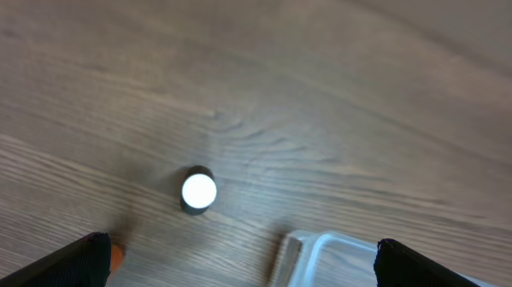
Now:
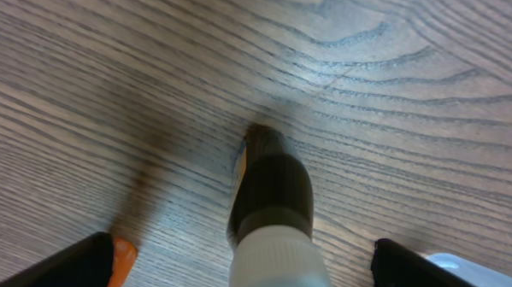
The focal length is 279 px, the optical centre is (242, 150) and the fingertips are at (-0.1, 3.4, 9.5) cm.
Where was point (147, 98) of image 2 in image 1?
[136, 160]
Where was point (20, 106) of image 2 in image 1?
[66, 168]
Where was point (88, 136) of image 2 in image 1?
[102, 182]
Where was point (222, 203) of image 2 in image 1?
[176, 214]
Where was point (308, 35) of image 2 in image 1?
[210, 128]
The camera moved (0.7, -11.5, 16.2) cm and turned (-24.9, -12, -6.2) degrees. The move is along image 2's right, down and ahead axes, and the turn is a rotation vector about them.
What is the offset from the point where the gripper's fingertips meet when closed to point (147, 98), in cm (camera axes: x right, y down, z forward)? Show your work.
Match in image 1: (136, 160)
Lens distortion: small
With the camera's turn undone = (136, 160) rotated by (24.9, 12, 6.2) degrees = (199, 26)
Disparity in y = 26 - 98 = -72 px
Pixels from centre = 26 - 150 = -124 px
Depth = (focal length * move down - pixels from centre * move ahead) / disparity = (279 * (-11.5) - (-124) * 16.2) / (-72) = (-3208.5 - (-2008.8)) / (-72) = -1199.7 / (-72) = 16.7 cm
Right of the camera = (x - centre x) * depth / focal length = (147 - 242) * 16.7 / 279 = -5.7 cm
Down from the camera = (y - centre y) * depth / focal length = (98 - 150) * 16.7 / 279 = -3.1 cm
Offset = (right, down, depth) - fingertips = (-5.7, -3.1, 16.7) - (-0.1, 3.4, 9.5) = (-5.6, -6.5, 7.2) cm
Between the fingers? no
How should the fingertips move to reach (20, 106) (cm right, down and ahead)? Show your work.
Match in image 1: (66, 168)
Lens distortion: small
With the camera's turn undone = (66, 168) rotated by (24.9, 12, 6.2) degrees = (135, 30)
Disparity in x = 135 - 20 = 115 px
Pixels from centre = 135 - 242 = -107 px
Depth = (focal length * move right - pixels from centre * move ahead) / disparity = (279 * 0.7 - (-107) * 16.2) / 115 = (195.3 - (-1733.4)) / 115 = 1928.7 / 115 = 16.8 cm
Right of the camera: about -13.6 cm
Down from the camera: about -2.7 cm
Offset = (right, down, depth) - fingertips = (-13.6, -2.7, 16.8) - (-0.1, 3.4, 9.5) = (-13.5, -6.1, 7.3) cm
Between the fingers? no
